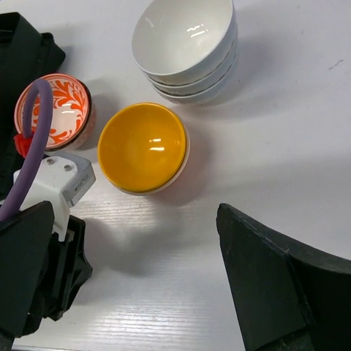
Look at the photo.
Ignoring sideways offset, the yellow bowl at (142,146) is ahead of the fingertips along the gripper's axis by 19.1 cm.
